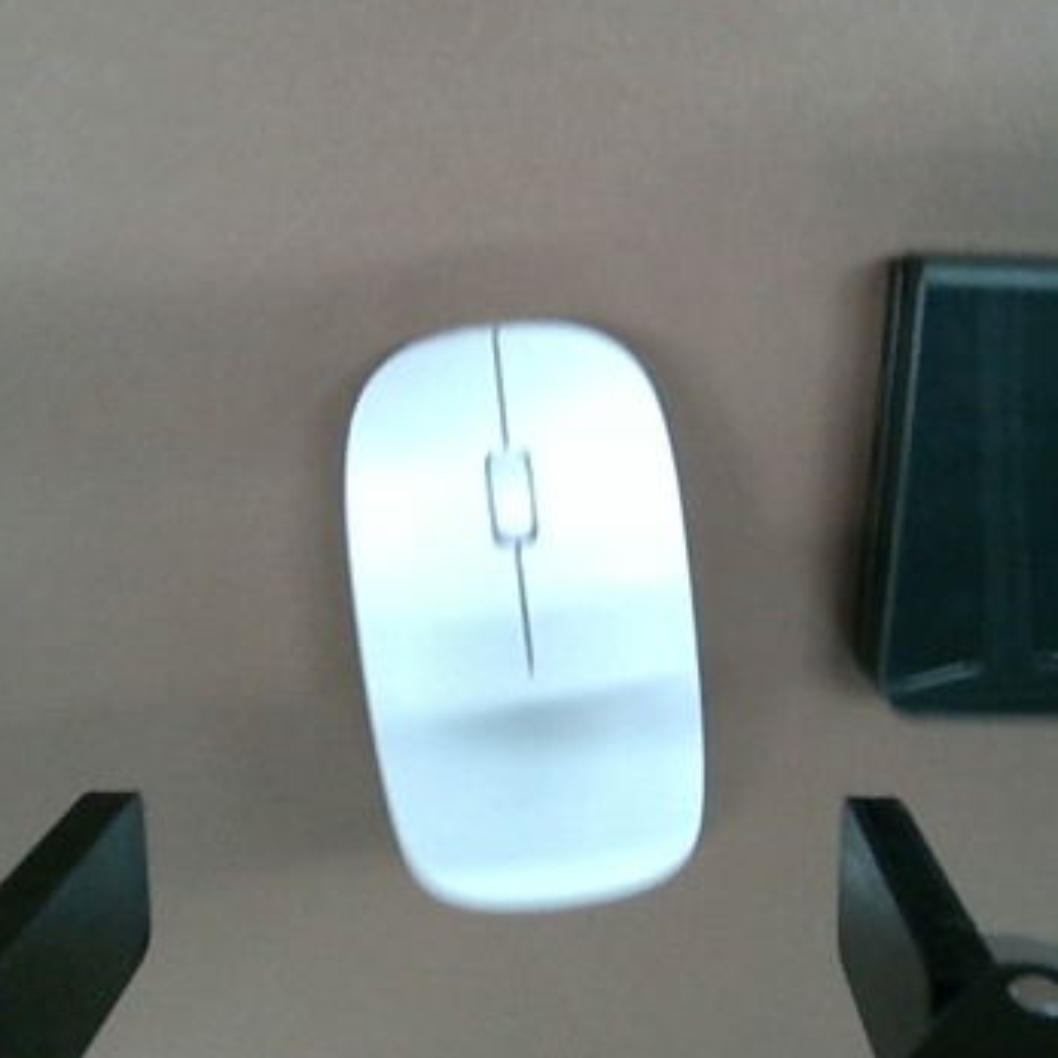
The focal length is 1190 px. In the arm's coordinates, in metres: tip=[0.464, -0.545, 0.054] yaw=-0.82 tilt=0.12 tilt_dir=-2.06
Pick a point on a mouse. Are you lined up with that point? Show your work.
Mouse: at (519, 577)
Where the gripper would land: (498, 723)
Offset right in the image ~ 0.005 m
Offset up in the image ~ 0.027 m
Image right, in the arm's axes = (cos(yaw), sin(yaw)) = (cos(-0.82), sin(-0.82)) = (0.682, -0.731)
Image up, in the arm's axes = (-sin(yaw), cos(yaw)) = (0.731, 0.682)
Move = offset right * image right + offset up * image up = 0.005 * (0.682, -0.731) + 0.027 * (0.731, 0.682) = (0.023, 0.015) m
Target = tip + move = (0.464, -0.545) + (0.023, 0.015) = (0.487, -0.530) m
Distance to move = sqrt(0.023**2 + 0.015**2) = 0.027 m
Lined up (within 0.02 m)? 0.027 >= 0.02, so no
